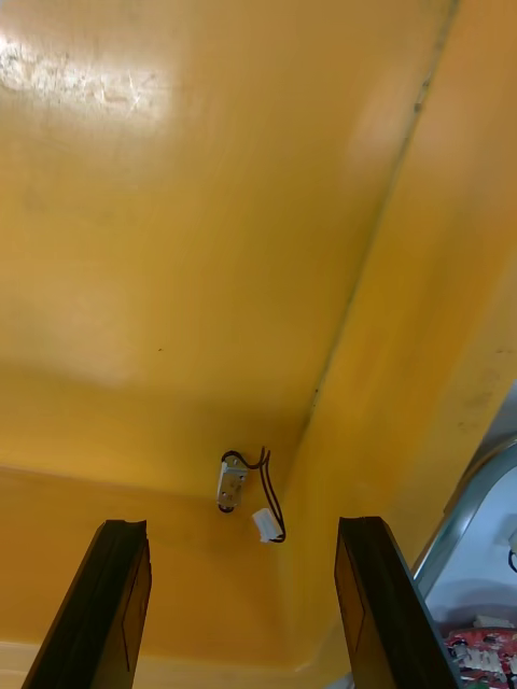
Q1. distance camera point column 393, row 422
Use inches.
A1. 4.6 in

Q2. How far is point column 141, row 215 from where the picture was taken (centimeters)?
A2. 14.3 cm

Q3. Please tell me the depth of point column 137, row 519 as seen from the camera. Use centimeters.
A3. 17.9 cm

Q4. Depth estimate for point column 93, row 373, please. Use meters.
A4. 0.167 m

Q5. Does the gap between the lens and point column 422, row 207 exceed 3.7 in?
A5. Yes

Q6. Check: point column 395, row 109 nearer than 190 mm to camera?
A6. Yes

